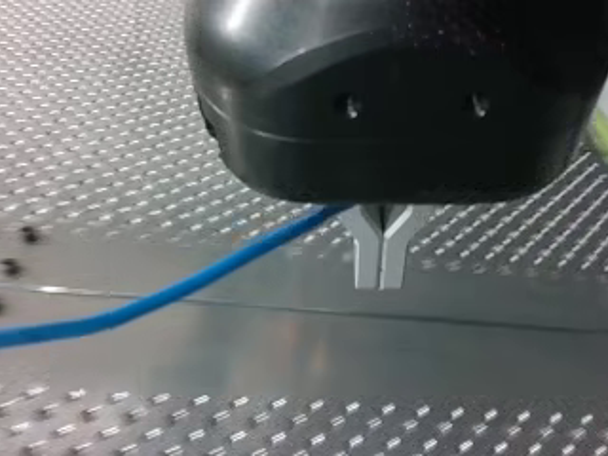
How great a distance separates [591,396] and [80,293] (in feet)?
1.015

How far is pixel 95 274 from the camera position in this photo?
0.357m

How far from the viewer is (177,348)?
1.055 ft

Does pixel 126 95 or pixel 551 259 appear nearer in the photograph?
pixel 551 259

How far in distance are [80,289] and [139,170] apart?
0.431 ft

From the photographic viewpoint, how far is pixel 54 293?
0.340 m

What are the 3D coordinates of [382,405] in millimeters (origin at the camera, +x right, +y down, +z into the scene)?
(43, 97, 311)

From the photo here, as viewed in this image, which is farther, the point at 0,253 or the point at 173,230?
the point at 173,230

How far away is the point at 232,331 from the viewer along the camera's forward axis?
337mm

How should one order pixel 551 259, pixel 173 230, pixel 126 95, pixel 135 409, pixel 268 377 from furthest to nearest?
pixel 126 95, pixel 551 259, pixel 173 230, pixel 268 377, pixel 135 409

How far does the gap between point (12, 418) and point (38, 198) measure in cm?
17.5

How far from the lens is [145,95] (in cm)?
54.1

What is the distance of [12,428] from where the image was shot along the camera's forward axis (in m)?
0.272

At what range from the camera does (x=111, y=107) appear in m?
0.516

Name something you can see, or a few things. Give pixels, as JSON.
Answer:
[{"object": "blue cable", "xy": [164, 293]}]

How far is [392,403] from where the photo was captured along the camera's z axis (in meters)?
0.312

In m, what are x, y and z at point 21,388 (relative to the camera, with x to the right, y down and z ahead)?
(-0.138, 0.079, 0.289)

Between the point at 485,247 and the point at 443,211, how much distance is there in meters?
0.049
